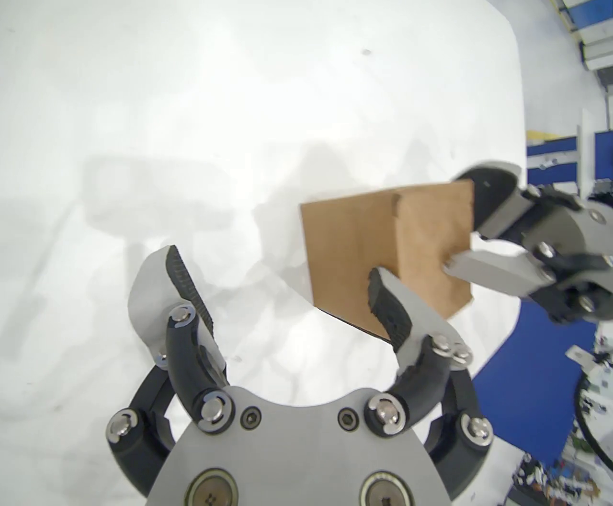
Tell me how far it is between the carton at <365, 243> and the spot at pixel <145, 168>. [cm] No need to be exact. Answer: 12 cm
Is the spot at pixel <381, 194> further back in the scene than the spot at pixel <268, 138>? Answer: no
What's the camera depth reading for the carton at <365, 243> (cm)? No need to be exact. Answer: 13 cm
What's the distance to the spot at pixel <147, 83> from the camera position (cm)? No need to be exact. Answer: 11 cm
